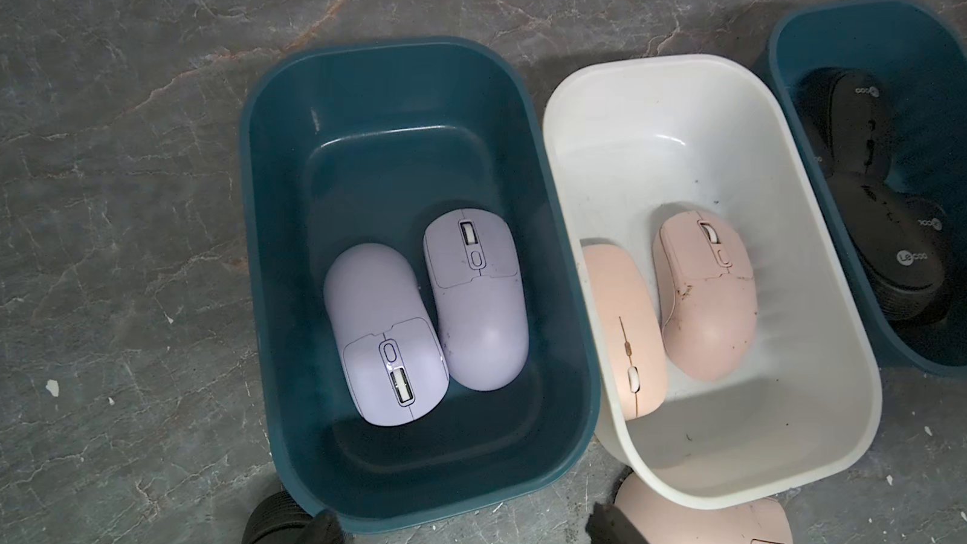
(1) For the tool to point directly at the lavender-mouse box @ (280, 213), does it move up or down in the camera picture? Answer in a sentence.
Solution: In the wrist camera frame, the gripper points at the lavender-mouse box @ (280, 213) by going up.
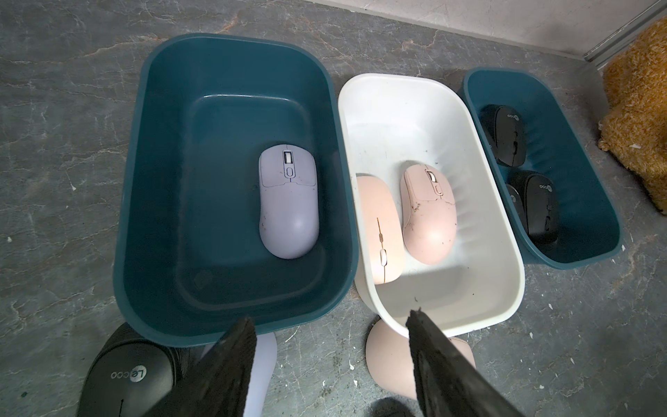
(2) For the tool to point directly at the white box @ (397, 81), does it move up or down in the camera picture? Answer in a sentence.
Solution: In the wrist camera frame, the gripper points at the white box @ (397, 81) by going up.
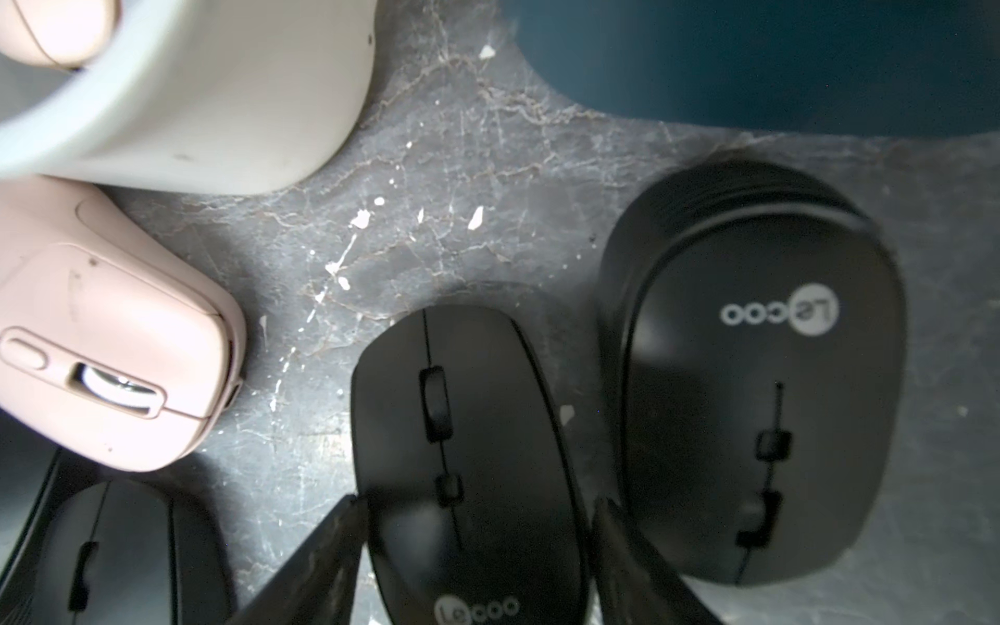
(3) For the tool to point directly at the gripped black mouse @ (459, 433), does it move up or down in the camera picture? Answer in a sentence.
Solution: In the wrist camera frame, the gripper points at the gripped black mouse @ (459, 433) by going up.
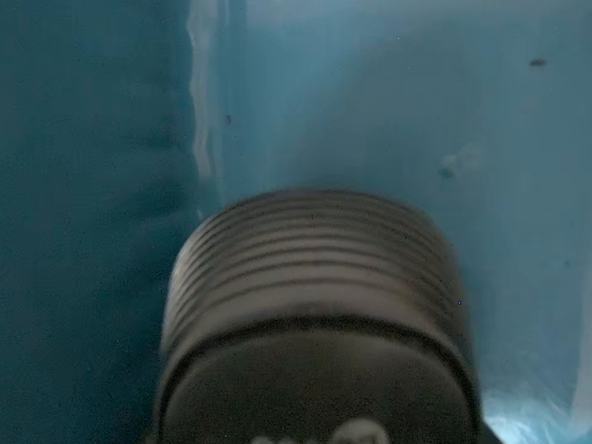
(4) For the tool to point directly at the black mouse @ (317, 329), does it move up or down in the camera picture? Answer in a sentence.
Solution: In the wrist camera frame, the gripper points at the black mouse @ (317, 329) by going up.
